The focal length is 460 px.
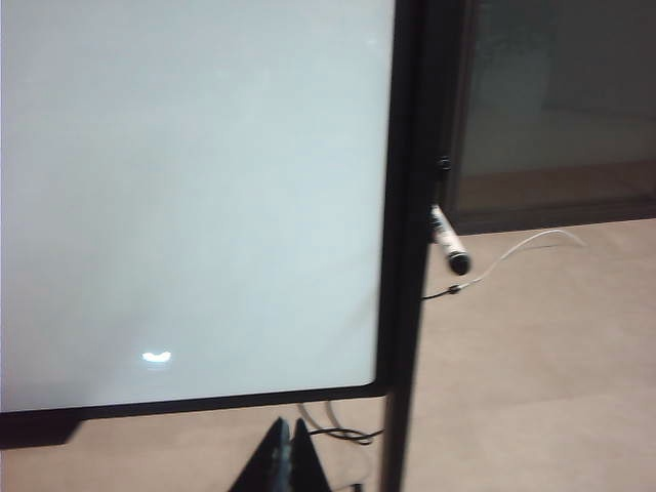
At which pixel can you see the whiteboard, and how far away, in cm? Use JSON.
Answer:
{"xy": [196, 183], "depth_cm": 33.9}

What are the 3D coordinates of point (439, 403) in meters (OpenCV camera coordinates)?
(0.289, 0.437, 1.286)

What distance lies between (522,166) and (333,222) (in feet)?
5.806

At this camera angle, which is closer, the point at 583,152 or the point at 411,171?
the point at 411,171

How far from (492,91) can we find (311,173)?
1.615 metres

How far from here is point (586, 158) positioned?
6.325 feet

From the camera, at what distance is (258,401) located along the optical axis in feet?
1.485

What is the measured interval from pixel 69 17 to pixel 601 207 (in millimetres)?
2230

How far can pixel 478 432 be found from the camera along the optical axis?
47.31 inches

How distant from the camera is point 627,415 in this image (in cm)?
122.8

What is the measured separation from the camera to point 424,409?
127.0 cm

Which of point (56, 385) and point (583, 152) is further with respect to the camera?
point (583, 152)

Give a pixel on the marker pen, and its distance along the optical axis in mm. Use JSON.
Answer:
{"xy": [448, 239], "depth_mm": 345}

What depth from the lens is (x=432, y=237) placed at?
0.363 metres

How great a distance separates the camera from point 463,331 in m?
1.539

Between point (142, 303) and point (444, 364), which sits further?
point (444, 364)

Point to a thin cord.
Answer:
[528,240]

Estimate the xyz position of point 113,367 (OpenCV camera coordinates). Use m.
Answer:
(-0.196, 0.109, 0.415)

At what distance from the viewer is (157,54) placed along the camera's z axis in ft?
0.970

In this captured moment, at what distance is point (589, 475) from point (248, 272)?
3.612 feet
